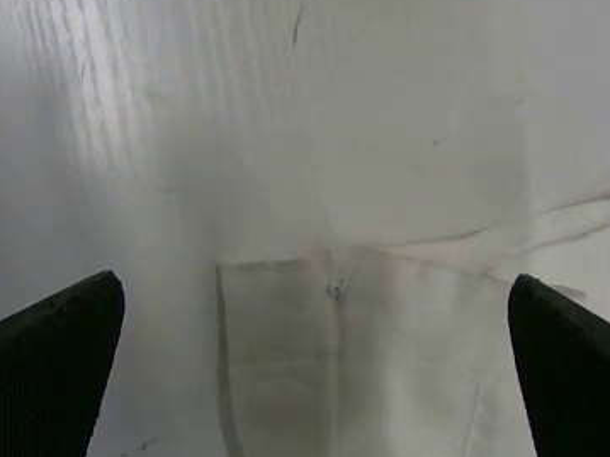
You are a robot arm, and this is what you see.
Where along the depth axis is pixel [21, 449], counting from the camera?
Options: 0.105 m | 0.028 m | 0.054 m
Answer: 0.105 m
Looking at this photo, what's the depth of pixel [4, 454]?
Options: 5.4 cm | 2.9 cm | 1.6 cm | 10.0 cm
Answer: 10.0 cm
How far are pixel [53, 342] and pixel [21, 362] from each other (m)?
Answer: 0.011 m
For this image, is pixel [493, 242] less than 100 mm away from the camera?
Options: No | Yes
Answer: No
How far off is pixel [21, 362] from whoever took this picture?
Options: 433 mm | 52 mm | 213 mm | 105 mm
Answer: 105 mm
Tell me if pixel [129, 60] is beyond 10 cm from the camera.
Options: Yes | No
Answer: Yes
